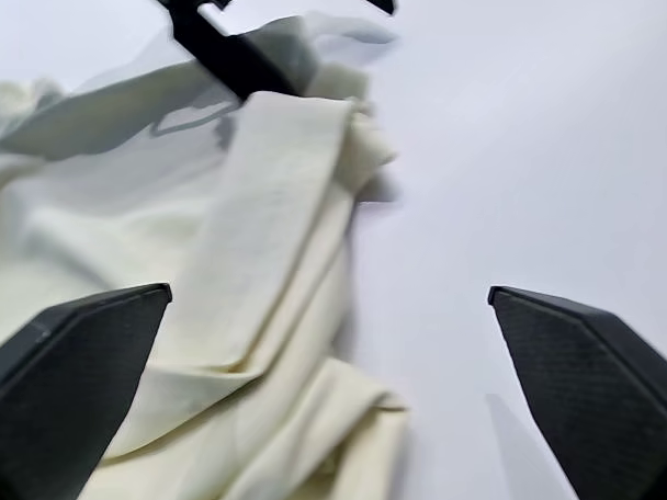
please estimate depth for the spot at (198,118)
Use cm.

Somewhere near 23.6 cm.

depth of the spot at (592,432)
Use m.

0.058 m or so.

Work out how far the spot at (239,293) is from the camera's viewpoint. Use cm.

Roughly 13.1 cm from the viewpoint.

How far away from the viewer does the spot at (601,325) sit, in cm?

Maybe 6.1 cm.

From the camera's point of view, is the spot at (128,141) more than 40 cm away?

Nope.

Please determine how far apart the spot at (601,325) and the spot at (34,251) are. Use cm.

~24.3 cm

